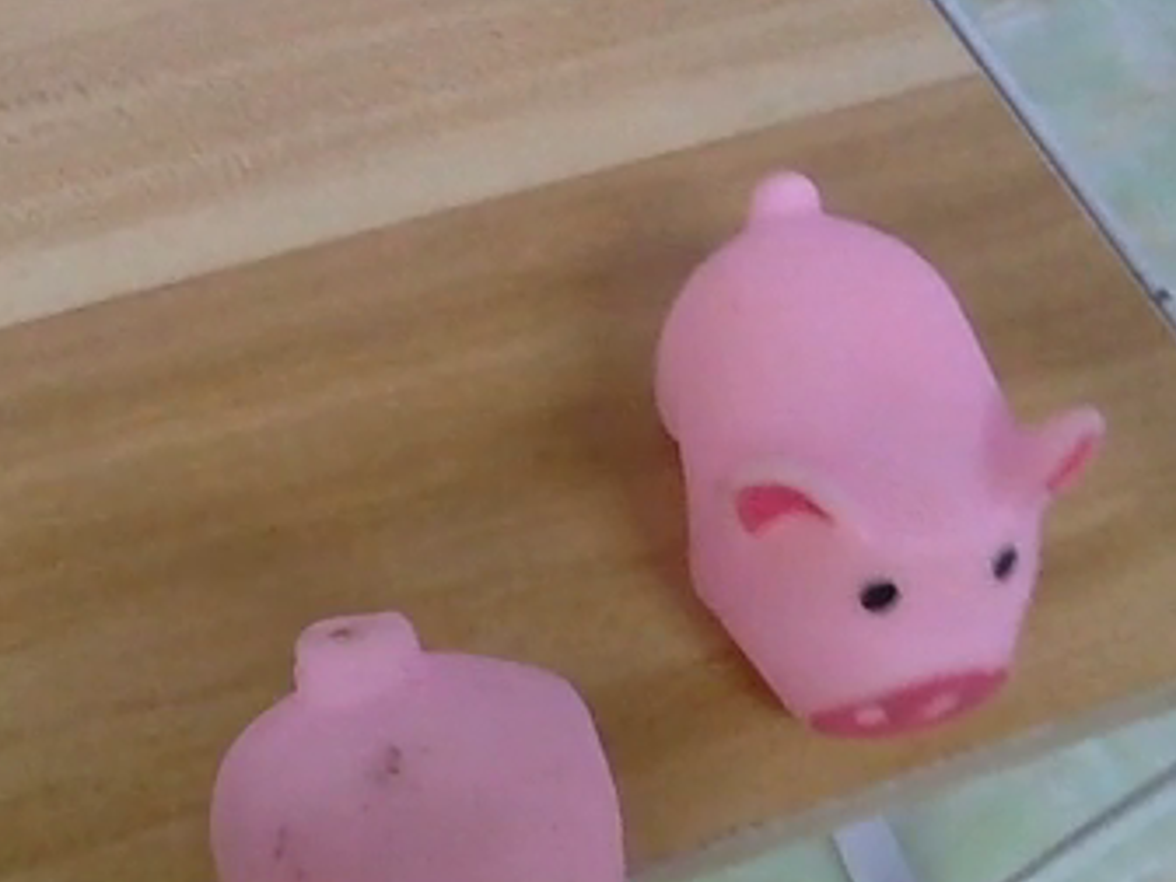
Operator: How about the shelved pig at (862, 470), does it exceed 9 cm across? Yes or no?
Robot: no
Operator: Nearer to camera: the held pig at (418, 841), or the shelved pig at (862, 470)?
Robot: the held pig
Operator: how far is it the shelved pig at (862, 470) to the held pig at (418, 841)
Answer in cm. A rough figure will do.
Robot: about 5 cm
